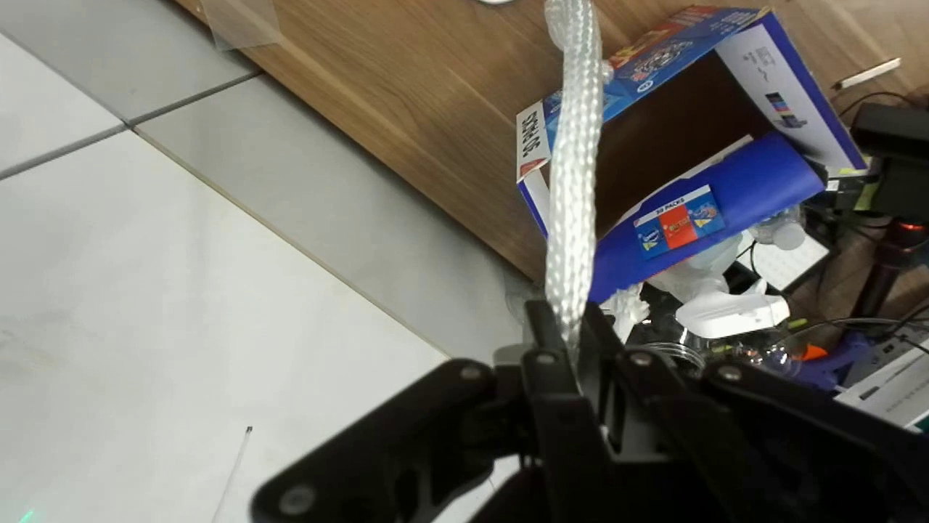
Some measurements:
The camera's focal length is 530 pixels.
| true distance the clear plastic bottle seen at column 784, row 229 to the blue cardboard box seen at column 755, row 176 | 7.6 centimeters |
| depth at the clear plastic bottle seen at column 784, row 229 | 51.9 centimeters |
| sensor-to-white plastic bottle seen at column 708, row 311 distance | 52.1 centimeters |
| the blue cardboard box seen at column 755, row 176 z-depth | 48.3 centimeters |
